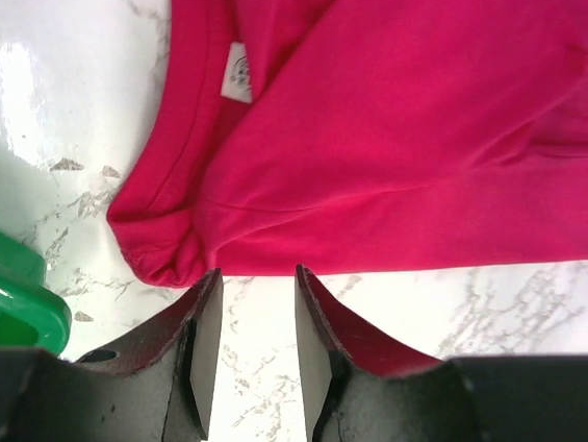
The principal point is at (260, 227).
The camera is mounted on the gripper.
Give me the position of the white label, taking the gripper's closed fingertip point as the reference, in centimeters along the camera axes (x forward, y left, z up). (5.2, 1.1, 8.7)
